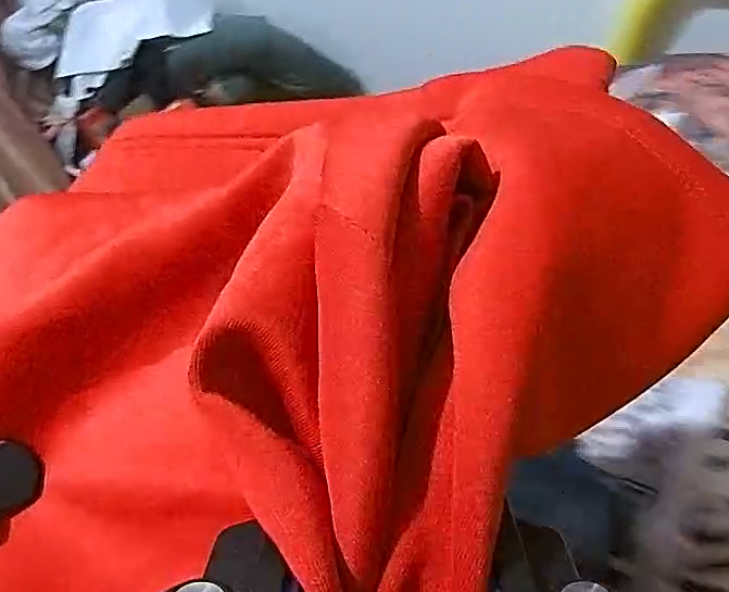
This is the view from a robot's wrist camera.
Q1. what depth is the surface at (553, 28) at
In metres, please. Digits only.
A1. 1.26

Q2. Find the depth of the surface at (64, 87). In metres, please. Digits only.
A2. 1.43

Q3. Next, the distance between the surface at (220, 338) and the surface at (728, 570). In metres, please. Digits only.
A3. 0.29

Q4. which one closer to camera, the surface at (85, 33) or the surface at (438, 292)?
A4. surface at (438, 292)

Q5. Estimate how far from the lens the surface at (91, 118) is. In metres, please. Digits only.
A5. 1.49

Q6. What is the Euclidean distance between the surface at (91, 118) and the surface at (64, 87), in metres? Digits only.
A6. 0.11

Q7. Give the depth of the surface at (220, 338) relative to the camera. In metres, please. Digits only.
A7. 0.10

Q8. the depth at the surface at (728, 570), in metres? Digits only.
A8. 0.27

